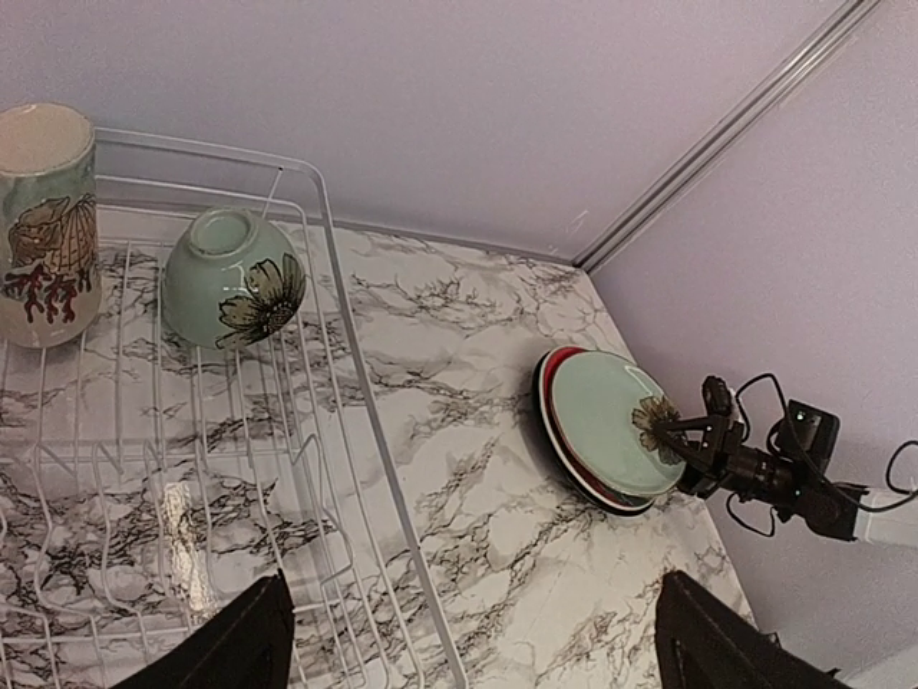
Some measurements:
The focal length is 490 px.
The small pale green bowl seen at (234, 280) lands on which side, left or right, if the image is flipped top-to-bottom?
left
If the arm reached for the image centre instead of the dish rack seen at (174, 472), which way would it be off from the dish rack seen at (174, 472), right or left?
right
